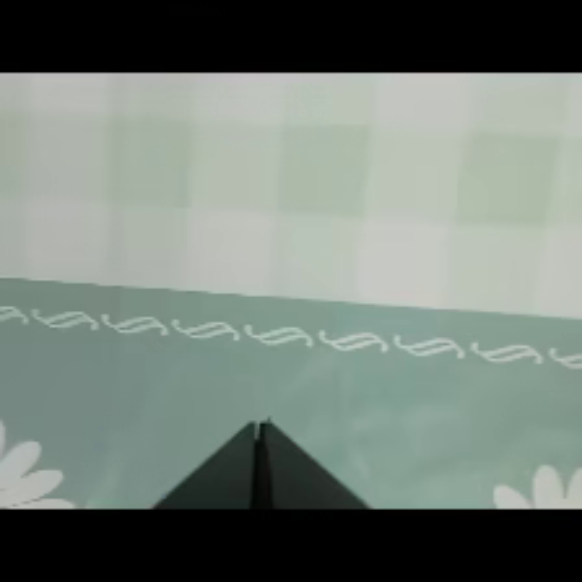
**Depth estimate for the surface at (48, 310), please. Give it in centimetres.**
32.2 cm

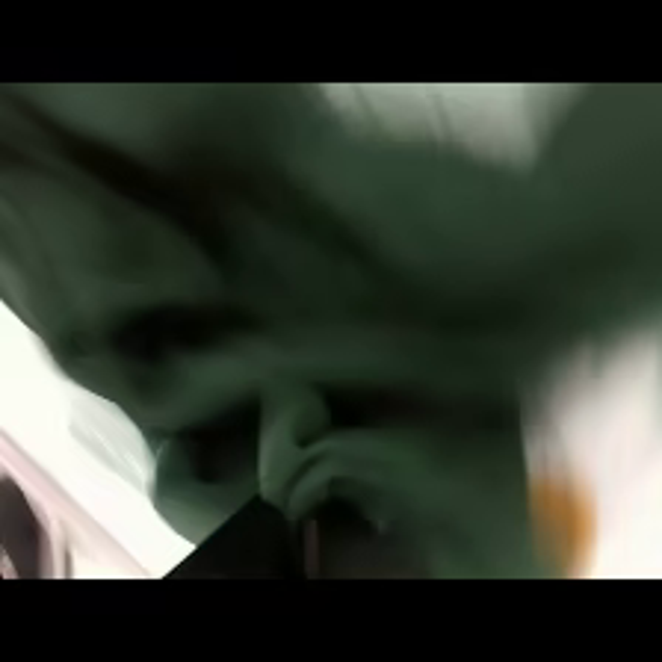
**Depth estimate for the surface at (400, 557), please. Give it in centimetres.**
14.1 cm

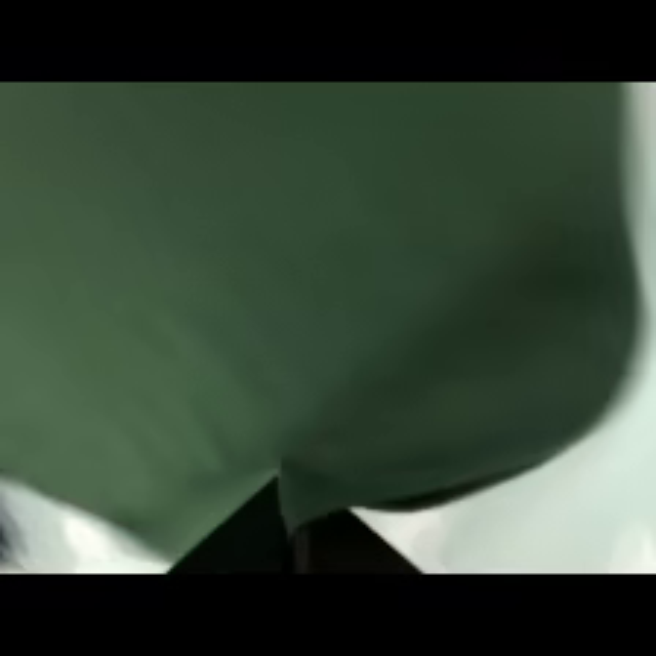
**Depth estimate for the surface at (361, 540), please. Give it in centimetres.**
14.7 cm

